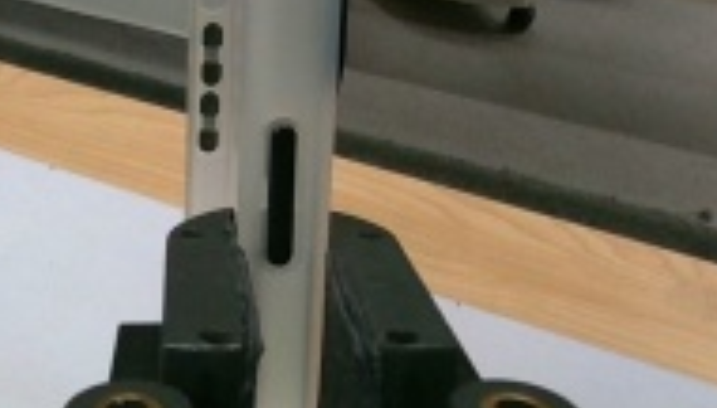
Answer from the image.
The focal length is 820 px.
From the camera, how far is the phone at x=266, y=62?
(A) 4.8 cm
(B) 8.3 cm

B

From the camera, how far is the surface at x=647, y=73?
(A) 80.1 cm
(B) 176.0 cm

B

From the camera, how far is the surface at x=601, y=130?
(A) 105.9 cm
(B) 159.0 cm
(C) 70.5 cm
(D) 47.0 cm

B

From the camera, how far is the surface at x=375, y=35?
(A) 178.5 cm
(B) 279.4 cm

A

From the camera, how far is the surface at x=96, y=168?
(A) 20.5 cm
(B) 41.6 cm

B

